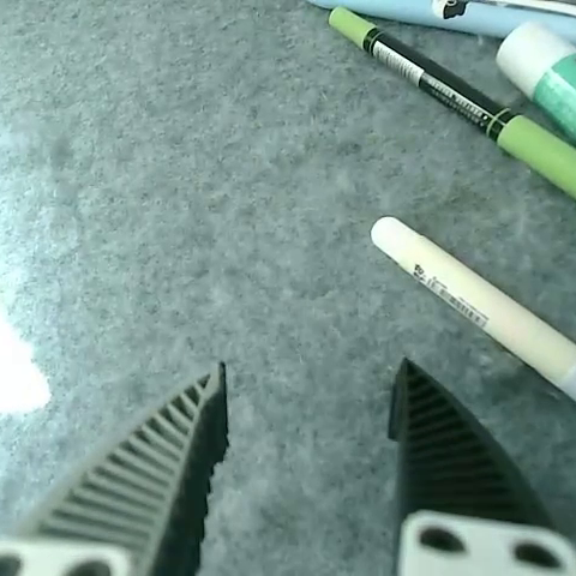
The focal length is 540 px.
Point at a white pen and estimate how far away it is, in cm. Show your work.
Pixel: (567, 366)
Endpoints: (514, 353), (539, 320)
Span in pixels = sqrt((539 - 514)^2 + (353 - 320)^2) = 41 px
Actual span ≈ 1.1 cm
Depth = focal length * actual span / span in pixels = 540 * 1.1 / 41 = 14.5 cm
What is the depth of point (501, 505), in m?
0.082
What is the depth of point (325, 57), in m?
0.207
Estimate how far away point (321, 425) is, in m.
0.159
